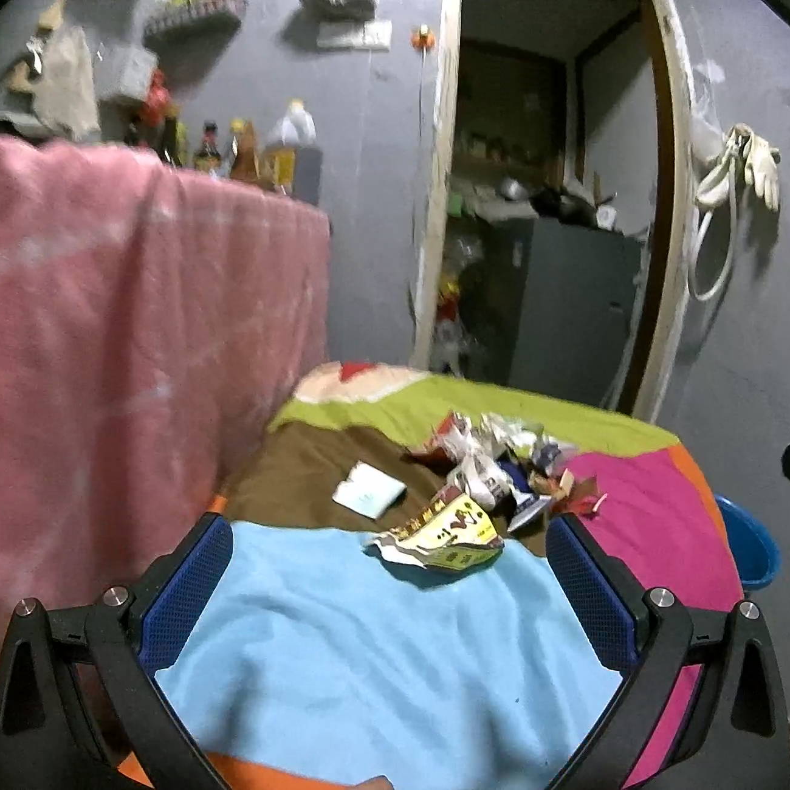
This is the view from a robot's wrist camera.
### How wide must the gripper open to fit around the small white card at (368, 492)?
That'd be about 36 mm.

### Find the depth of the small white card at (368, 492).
256 mm, roughly.

